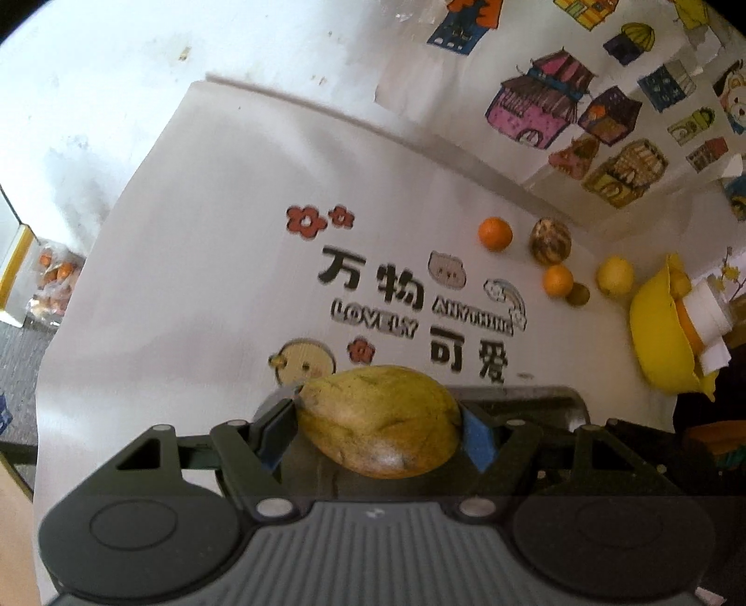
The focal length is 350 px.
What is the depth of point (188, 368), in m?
0.182
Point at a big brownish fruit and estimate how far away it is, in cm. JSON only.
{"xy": [384, 422], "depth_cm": 12.8}
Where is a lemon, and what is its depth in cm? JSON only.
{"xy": [615, 276], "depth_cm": 37.1}
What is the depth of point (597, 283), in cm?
40.2
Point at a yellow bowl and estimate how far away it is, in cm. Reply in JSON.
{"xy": [664, 352], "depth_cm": 32.3}
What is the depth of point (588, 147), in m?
0.268
